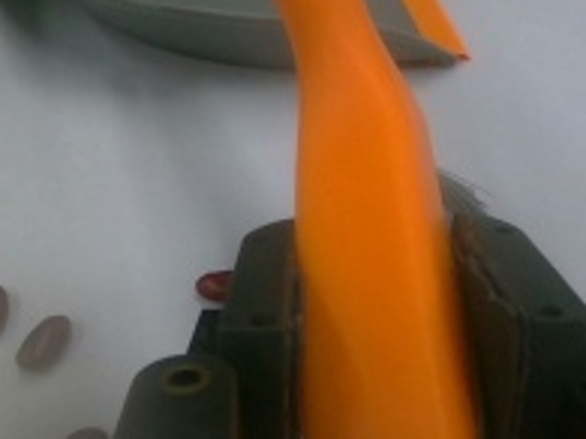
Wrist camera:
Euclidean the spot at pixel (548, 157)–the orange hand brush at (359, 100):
12.4 centimeters
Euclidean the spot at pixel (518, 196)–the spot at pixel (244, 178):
7.7 centimeters
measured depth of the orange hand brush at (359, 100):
8.6 centimeters
